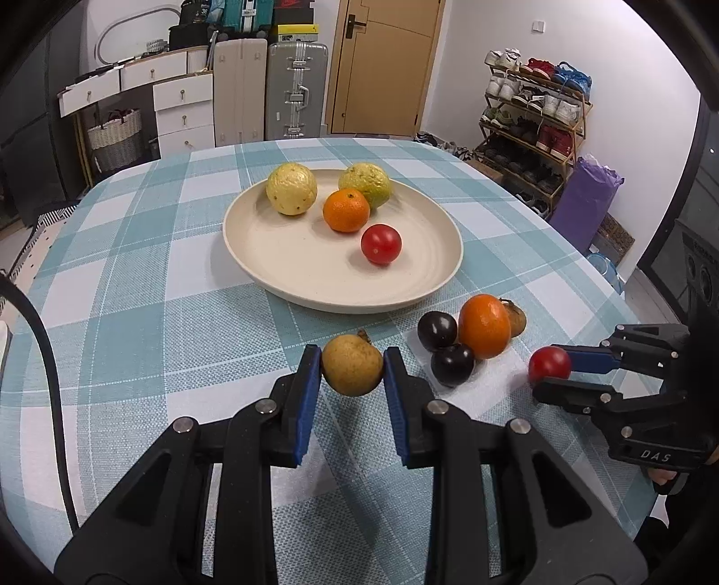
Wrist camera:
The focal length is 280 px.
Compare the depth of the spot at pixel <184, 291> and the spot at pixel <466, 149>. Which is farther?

The spot at pixel <466, 149> is the farther one.

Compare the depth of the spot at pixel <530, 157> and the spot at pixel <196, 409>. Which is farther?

The spot at pixel <530, 157> is the farther one.

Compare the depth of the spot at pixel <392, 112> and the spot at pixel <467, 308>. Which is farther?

The spot at pixel <392, 112> is the farther one.

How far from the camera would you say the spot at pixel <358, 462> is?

Roughly 13.6 cm from the viewpoint.

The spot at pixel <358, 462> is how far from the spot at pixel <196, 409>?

That's roughly 10.4 cm.

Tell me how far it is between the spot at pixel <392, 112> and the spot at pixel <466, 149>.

The distance is about 81.6 cm.

